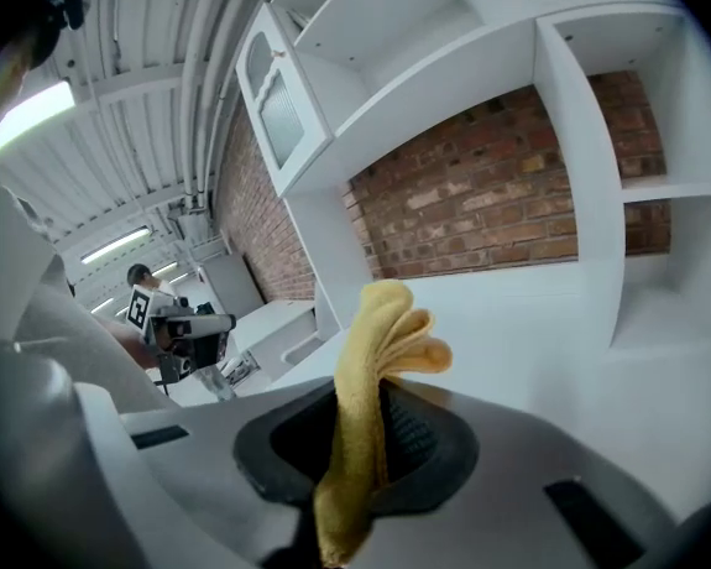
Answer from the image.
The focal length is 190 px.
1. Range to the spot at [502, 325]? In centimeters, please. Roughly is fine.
approx. 35 cm
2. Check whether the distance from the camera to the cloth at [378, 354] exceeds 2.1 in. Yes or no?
yes
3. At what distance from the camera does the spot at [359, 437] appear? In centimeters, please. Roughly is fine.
approx. 8 cm
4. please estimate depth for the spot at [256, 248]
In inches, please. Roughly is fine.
approx. 73 in
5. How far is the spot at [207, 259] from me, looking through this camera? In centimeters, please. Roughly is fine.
approx. 253 cm
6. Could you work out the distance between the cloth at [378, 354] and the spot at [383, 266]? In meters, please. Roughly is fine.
approx. 0.73 m
